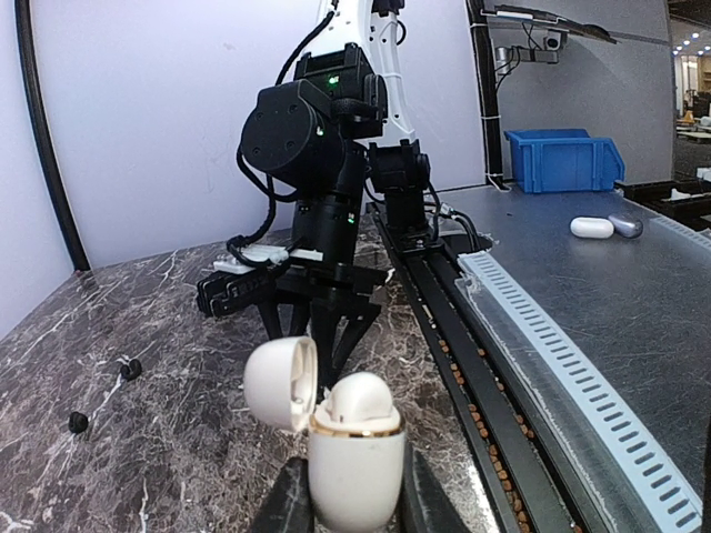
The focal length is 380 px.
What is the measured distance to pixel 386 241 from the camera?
23.43 inches

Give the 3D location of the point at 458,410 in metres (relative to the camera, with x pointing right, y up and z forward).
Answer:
(0.084, -0.107, 0.266)

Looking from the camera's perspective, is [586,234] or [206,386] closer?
[206,386]

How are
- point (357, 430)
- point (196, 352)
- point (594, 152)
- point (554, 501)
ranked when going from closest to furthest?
1. point (357, 430)
2. point (554, 501)
3. point (196, 352)
4. point (594, 152)

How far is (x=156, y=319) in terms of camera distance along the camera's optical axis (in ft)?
1.564

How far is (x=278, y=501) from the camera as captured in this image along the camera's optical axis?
6.8 cm

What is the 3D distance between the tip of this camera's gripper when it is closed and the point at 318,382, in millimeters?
215

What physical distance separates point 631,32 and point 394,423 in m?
1.374

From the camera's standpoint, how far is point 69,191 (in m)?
0.750

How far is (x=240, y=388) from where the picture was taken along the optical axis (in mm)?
328

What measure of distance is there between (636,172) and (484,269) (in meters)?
1.031

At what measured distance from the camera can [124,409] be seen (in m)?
0.312

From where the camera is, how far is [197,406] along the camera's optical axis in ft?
1.016

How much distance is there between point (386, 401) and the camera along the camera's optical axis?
8.2 centimetres

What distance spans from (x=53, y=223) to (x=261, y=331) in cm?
71.5

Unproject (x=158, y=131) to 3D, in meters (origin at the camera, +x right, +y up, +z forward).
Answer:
(-0.405, 0.294, 0.717)

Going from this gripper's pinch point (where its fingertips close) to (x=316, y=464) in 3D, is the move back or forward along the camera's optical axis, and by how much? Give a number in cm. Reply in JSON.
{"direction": "back", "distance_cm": 1.9}

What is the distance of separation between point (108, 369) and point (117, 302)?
0.205 m

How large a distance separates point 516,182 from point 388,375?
0.645 meters

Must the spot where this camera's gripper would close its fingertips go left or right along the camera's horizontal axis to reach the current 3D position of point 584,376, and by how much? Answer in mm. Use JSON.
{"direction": "right", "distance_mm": 189}

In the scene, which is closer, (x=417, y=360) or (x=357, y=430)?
(x=357, y=430)

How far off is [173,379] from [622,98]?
4.447ft

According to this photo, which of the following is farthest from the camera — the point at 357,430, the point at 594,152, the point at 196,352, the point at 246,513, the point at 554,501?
the point at 594,152

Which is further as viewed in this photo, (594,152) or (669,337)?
(594,152)

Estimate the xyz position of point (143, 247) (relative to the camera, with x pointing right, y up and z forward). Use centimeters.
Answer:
(-48.3, 5.0, 82.1)

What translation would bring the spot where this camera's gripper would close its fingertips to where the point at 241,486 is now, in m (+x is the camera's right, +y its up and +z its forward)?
(-0.075, -0.097, 0.135)

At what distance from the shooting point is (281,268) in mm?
286
